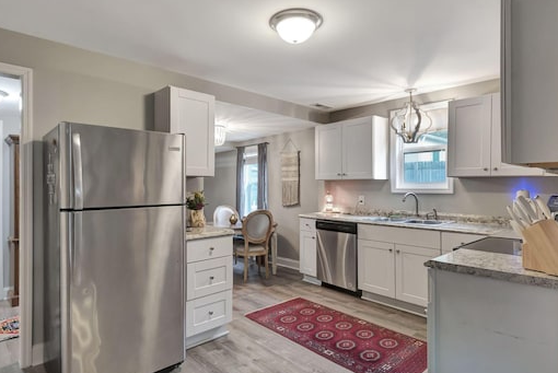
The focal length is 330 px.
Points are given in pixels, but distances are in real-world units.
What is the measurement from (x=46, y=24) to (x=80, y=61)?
0.39 metres

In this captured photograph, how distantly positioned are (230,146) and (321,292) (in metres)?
3.71

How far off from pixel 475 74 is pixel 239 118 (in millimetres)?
2726

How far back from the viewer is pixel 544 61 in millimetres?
1269

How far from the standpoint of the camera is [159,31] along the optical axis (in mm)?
2371

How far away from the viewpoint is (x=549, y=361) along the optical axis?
1.28m

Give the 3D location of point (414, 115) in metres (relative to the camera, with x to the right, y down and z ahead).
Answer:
(1.50, -0.79, 3.76)

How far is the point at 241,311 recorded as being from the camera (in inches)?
138

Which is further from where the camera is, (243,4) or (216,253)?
(216,253)

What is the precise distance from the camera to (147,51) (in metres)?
2.72

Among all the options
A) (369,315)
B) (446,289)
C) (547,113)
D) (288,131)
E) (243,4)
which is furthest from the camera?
(288,131)

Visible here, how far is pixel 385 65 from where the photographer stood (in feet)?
10.2

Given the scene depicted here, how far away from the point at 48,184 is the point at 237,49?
5.72 ft

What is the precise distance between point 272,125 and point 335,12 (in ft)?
9.24

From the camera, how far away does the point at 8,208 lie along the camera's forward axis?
12.8 ft

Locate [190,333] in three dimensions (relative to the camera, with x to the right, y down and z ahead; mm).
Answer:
(-714, 1184, 2665)

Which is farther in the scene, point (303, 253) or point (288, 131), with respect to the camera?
point (288, 131)

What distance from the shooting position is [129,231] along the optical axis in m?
2.11

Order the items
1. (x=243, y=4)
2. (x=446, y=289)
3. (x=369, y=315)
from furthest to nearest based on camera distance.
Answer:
(x=369, y=315), (x=243, y=4), (x=446, y=289)

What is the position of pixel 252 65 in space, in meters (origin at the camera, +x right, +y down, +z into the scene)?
(-0.25, -1.13, 3.08)

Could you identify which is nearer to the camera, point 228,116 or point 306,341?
point 306,341

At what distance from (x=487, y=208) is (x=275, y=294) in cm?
253

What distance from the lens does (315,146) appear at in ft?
16.3
